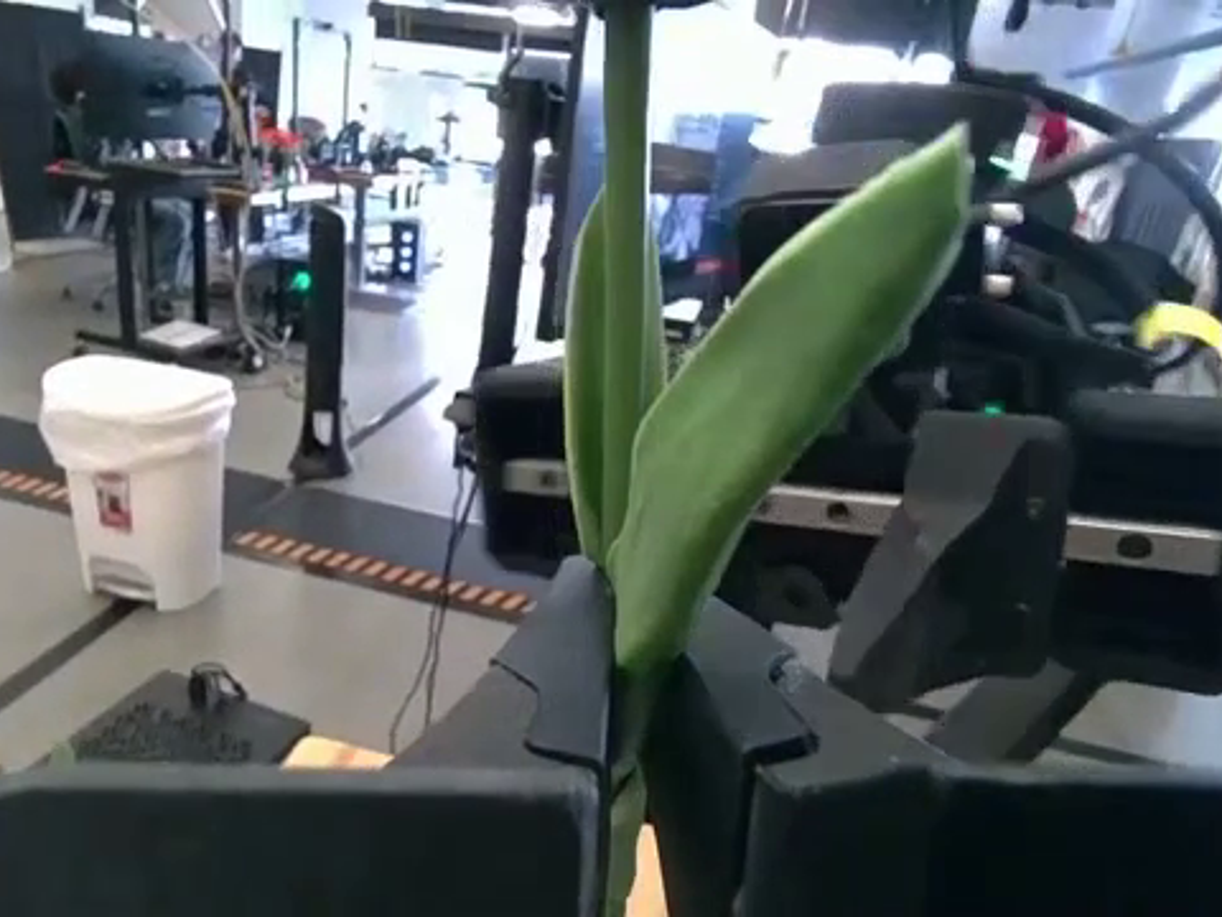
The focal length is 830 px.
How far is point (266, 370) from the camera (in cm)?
409.2
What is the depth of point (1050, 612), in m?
0.178
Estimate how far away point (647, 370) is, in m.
0.096
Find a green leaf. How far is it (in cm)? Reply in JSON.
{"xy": [833, 296], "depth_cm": 6.9}
